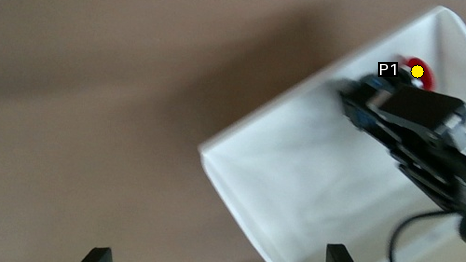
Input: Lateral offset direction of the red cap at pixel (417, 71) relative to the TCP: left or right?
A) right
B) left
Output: A) right
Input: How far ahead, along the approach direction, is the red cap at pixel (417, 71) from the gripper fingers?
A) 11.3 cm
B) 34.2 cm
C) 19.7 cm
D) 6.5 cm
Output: C) 19.7 cm
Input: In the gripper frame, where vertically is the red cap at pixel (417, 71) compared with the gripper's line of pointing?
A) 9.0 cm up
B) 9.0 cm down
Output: A) 9.0 cm up
